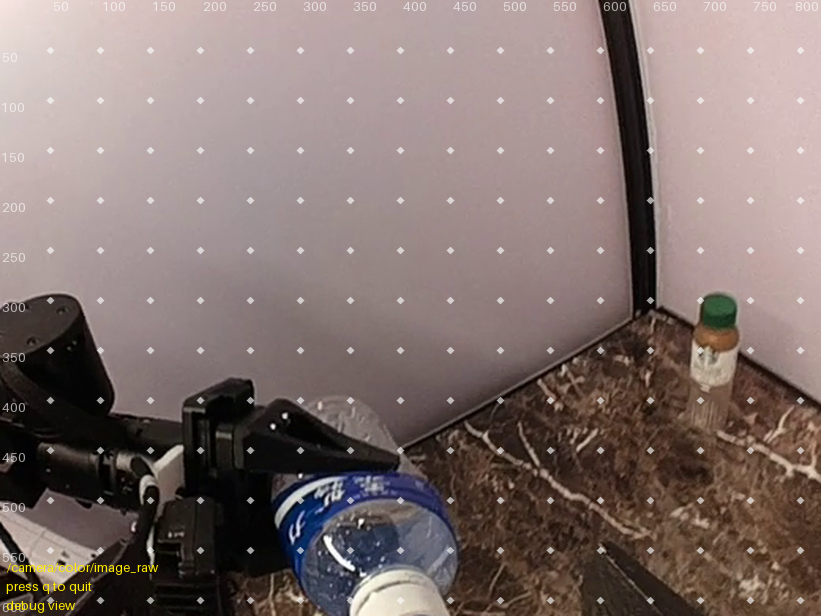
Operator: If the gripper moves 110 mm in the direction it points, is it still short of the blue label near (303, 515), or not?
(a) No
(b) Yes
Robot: a
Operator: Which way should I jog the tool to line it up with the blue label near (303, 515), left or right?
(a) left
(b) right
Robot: a
